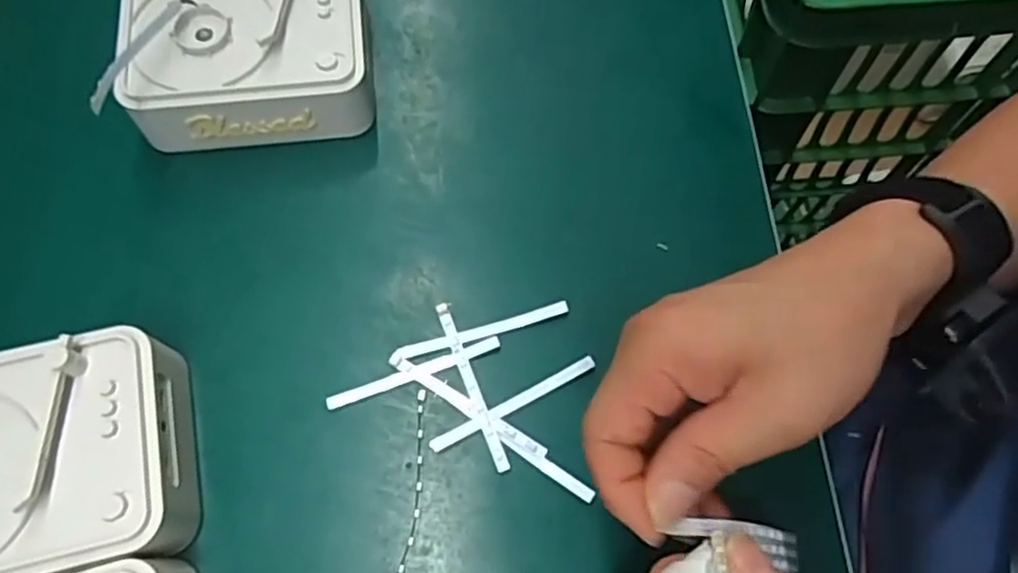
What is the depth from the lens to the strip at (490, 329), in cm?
35.6
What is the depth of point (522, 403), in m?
0.339
